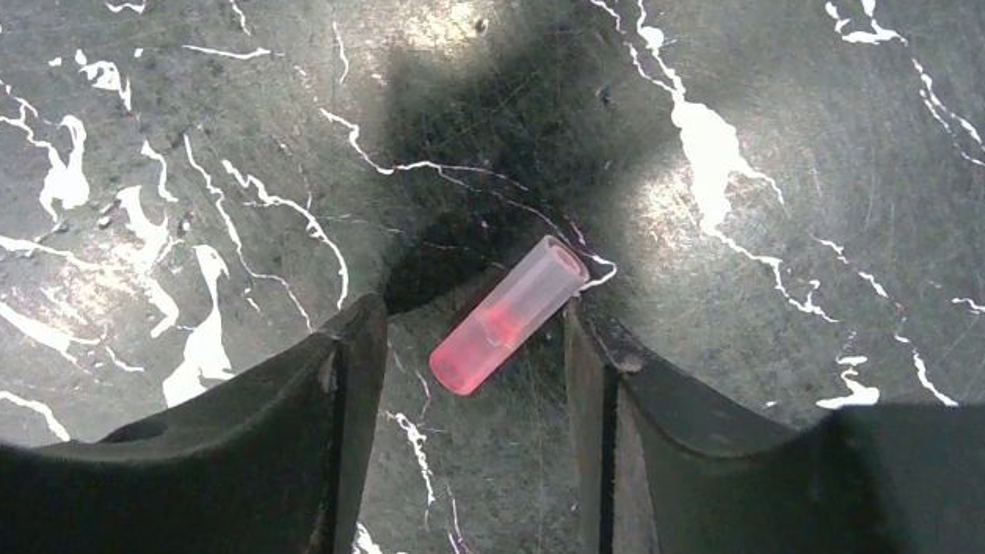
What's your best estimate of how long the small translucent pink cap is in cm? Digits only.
4.1
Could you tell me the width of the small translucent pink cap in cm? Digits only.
1.3
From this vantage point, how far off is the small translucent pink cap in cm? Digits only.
14.5
